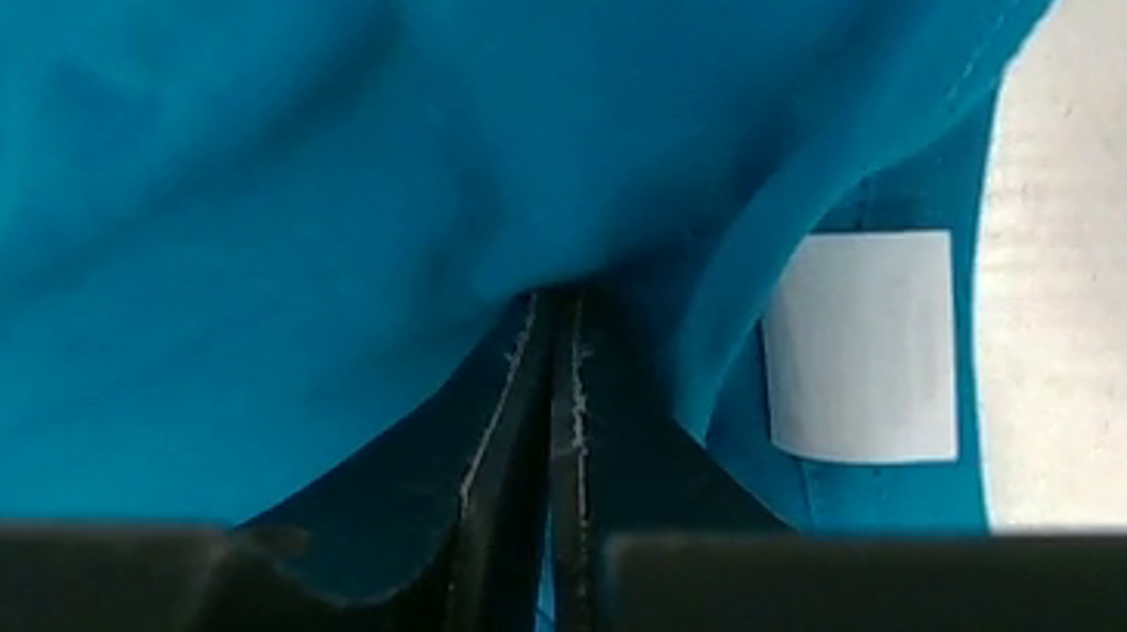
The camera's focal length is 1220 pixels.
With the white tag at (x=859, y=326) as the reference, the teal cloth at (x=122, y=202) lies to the left in the picture.
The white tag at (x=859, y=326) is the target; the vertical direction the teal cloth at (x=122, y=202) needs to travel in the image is down.
